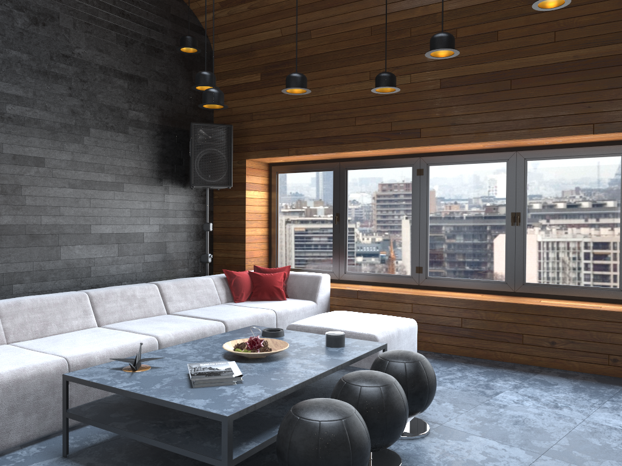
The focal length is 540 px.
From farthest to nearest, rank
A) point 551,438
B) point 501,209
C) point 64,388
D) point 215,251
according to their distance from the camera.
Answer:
point 215,251, point 501,209, point 551,438, point 64,388

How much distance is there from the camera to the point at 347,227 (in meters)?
6.12

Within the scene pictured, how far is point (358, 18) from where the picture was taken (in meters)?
5.47

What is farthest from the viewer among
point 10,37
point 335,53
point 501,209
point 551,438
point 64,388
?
point 335,53

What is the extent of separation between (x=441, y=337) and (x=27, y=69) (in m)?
4.37

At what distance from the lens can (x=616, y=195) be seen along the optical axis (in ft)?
15.5

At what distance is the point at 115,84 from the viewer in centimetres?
533

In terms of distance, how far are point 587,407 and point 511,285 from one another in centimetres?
170

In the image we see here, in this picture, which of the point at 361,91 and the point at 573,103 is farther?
the point at 361,91

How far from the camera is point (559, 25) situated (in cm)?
450

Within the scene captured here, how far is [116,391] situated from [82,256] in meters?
2.81

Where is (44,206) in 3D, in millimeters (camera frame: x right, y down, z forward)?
(-2335, -222, 4723)

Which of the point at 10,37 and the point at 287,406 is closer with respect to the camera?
the point at 287,406

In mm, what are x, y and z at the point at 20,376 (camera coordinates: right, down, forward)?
(-1546, 770, 2866)

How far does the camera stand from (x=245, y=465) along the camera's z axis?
8.89 feet

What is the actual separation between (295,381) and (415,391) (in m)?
0.75

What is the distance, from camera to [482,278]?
210 inches

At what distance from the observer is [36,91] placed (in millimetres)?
4648

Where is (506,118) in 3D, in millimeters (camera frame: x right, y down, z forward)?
(1722, -1002, 4735)

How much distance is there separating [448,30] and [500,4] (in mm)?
489

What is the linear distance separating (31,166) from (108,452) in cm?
281

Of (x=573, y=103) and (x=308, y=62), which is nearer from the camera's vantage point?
(x=573, y=103)

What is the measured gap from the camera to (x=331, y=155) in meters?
5.86
